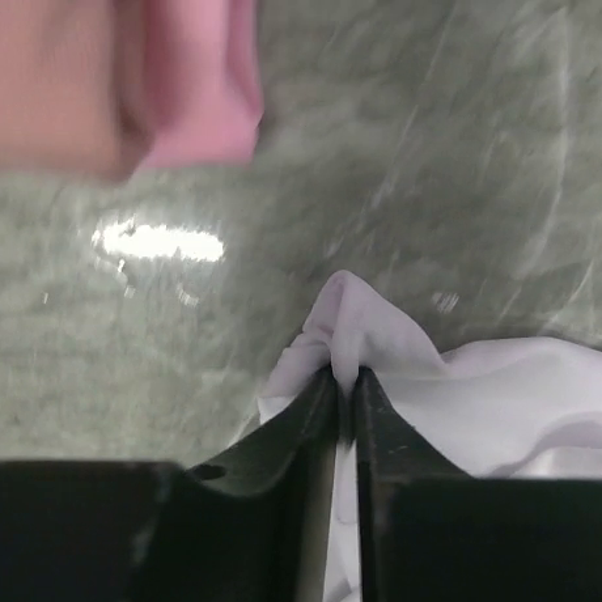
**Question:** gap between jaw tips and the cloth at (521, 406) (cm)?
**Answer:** 6.0 centimeters.

